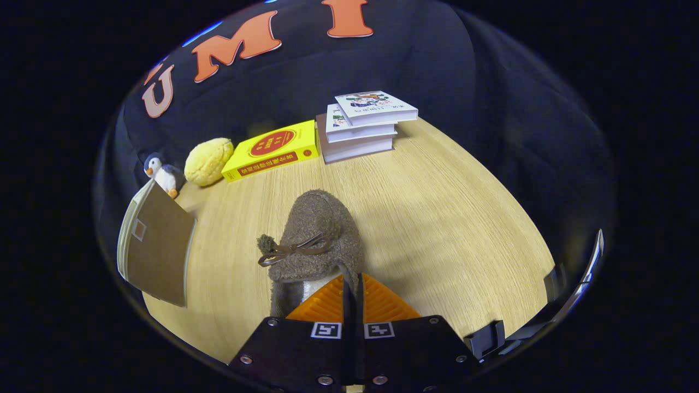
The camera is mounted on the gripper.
Using depth, how far is the spot at pixel (x=381, y=87) from the spot at pixel (x=203, y=192)? I need it in cm. Tell me briefly.

Roughly 74.8 centimetres.

Could you estimate how far the spot at pixel (x=203, y=192) is from the camera? I need it in cm. Tell me briefly.

It's about 39.3 centimetres away.

How far back from the lens is the spot at pixel (x=237, y=250)? I need it in cm. Tell me briefly.

Close to 25.5 centimetres.

Depth of the spot at pixel (x=232, y=120) from the viewer? I need it in cm. Tell me briefly.

It's 52.1 centimetres away.

If you measured straight from the spot at pixel (x=256, y=132) to the spot at pixel (x=232, y=120) with a ruler, what would you get? I need it in cm. Tell me briefly.

Somewhere around 13.5 centimetres.

